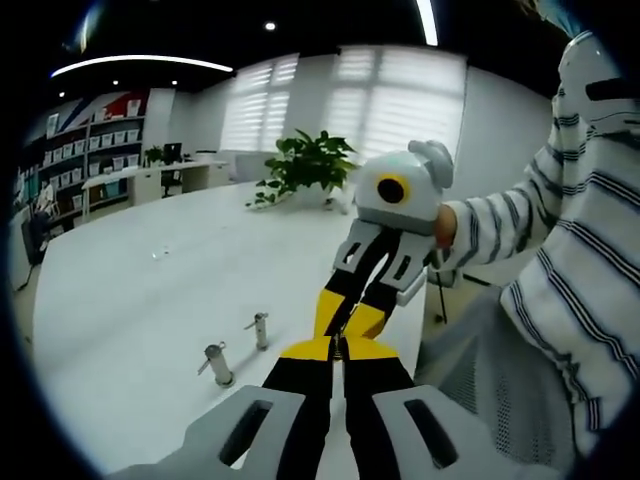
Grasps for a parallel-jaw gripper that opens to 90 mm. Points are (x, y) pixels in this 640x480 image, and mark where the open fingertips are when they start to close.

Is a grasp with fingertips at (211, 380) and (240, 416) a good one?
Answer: No

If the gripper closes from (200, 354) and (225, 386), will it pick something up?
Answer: Yes

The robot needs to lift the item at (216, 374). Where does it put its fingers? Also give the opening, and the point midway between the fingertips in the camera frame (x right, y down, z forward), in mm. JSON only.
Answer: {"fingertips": [[201, 350], [238, 382]], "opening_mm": 65, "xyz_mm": [-131, 138, 184]}

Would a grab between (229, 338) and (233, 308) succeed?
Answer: No

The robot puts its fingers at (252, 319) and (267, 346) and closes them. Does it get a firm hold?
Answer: Yes

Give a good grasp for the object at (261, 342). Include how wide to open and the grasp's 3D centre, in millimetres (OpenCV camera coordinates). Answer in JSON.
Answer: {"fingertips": [[245, 336], [278, 326]], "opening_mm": 50, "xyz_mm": [-95, 115, 251]}

